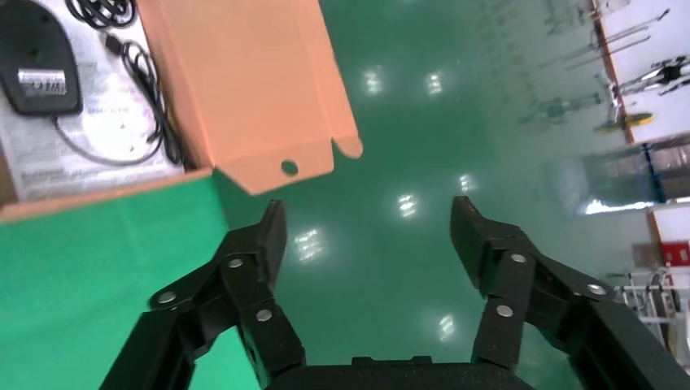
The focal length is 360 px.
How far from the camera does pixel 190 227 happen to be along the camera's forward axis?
1.382ft

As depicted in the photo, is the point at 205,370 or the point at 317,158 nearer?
the point at 205,370

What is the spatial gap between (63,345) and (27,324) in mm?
35

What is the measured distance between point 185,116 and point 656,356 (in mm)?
435

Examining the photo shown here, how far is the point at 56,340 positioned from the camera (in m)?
0.322

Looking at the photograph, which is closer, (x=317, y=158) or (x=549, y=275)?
(x=549, y=275)

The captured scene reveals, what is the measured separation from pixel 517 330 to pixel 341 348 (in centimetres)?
50.6

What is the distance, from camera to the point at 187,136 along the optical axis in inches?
16.23

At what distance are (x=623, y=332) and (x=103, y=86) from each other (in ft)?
1.536

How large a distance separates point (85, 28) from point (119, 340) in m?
0.329

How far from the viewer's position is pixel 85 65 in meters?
0.370

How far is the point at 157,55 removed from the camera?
0.412 metres

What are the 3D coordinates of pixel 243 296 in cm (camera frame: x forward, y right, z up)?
(9.4, -2.7, -2.6)

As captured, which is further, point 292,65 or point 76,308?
point 292,65

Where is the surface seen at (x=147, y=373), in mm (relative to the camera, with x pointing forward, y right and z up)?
(75, -42, -37)

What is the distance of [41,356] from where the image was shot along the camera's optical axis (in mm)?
313

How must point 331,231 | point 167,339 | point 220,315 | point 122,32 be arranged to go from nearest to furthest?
point 167,339 → point 220,315 → point 122,32 → point 331,231

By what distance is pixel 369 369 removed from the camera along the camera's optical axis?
6.9 cm

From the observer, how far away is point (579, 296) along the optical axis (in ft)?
0.311

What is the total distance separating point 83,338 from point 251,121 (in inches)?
11.19

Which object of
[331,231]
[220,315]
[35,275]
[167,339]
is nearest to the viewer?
[167,339]

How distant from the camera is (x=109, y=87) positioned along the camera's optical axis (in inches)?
15.06

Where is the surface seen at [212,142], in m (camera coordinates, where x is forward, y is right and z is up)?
(0.405, -0.154, 0.065)
